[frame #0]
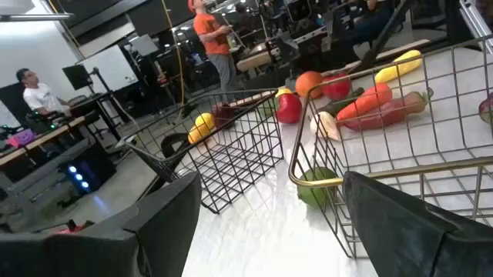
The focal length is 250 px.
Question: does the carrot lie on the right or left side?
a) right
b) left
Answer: a) right

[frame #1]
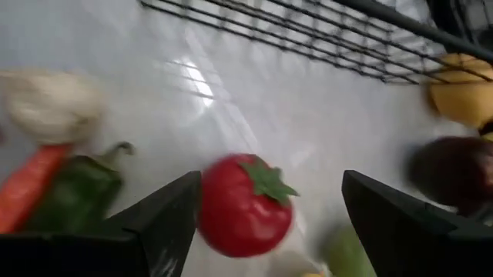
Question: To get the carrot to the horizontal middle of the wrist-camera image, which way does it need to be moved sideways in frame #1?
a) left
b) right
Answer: b) right

